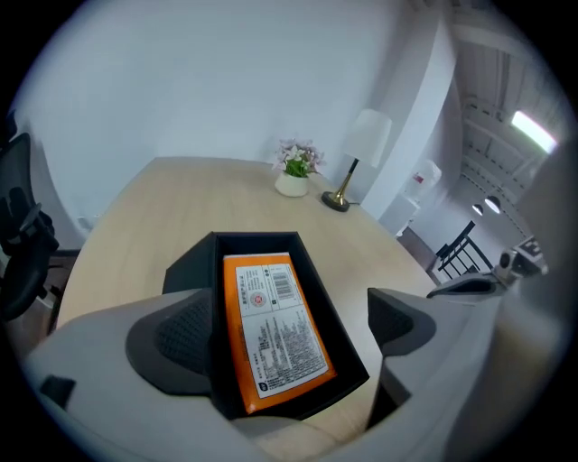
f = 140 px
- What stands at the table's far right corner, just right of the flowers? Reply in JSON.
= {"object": "table lamp"}
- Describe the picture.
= A gripper is over a black open box holding an orange packet with a white label, on a table with a potted plant and a lamp further back.
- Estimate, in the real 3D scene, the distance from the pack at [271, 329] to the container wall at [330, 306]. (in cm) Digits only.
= 6.5
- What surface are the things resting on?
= They are on a light wooden table.
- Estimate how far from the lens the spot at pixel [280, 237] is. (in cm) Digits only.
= 19.2
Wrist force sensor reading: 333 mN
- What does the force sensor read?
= 333 mN
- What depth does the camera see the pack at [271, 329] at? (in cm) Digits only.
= 10.8
